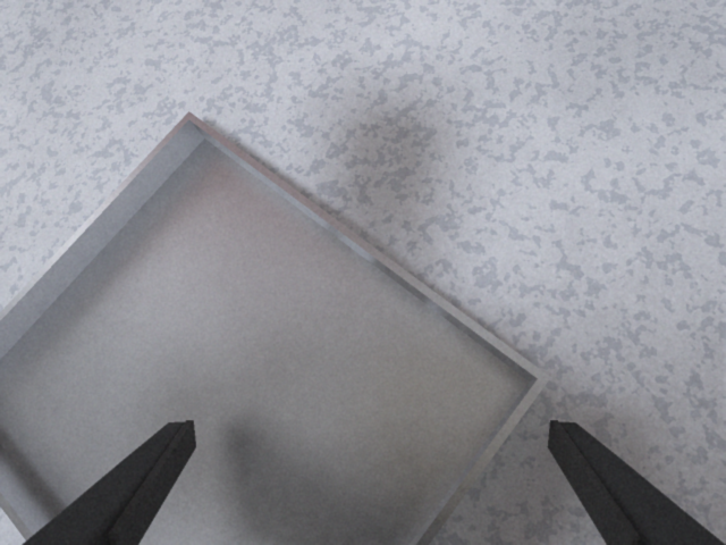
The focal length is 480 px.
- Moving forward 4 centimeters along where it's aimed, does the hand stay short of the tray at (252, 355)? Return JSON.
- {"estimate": false}
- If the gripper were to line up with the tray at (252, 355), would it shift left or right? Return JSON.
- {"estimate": "left"}
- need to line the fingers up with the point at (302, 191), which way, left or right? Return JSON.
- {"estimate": "left"}
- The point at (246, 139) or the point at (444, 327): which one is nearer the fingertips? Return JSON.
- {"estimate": "point at (444, 327)"}
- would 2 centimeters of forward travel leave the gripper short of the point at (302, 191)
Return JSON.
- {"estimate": true}
